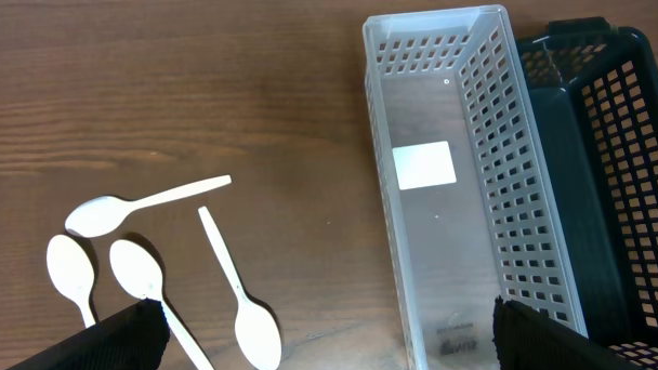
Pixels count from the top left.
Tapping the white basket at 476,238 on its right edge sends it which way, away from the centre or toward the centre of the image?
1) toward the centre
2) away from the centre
1)
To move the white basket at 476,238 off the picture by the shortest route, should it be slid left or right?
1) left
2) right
2)
